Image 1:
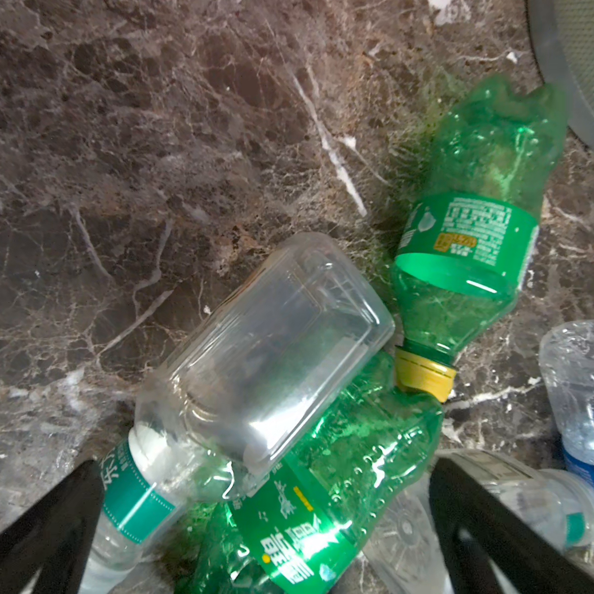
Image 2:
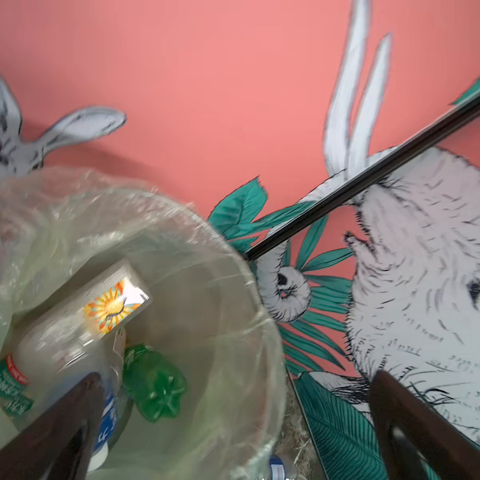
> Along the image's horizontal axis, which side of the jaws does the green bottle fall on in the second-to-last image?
right
